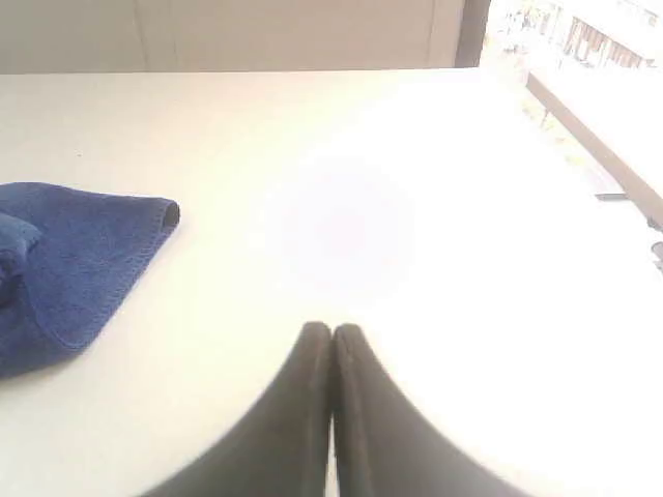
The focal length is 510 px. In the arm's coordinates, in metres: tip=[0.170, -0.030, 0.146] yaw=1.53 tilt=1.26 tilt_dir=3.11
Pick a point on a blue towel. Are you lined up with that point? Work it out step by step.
Blue towel: at (73, 269)
Where the gripper would land if lowered vertically: below the picture
Offset right in the picture ≈ -0.175 m
Offset up in the picture ≈ 0.185 m
Picture right, in the arm's axes = (cos(yaw), sin(yaw)) = (cos(1.53), sin(1.53)) = (0.041, 0.999)
Picture up, in the arm's axes = (-sin(yaw), cos(yaw)) = (-0.999, 0.041)
Move = offset right × picture right + offset up × picture up = -0.175 × (0.041, 0.999) + 0.185 × (-0.999, 0.041) = (-0.192, -0.167) m
Target = tip + move = (0.170, -0.030) + (-0.192, -0.167) = (-0.022, -0.197) m
Distance to move = √((-0.192)² + (-0.167)²) = 0.254 m
Lined up (within 0.02 m)? 0.254 ≥ 0.02, so no
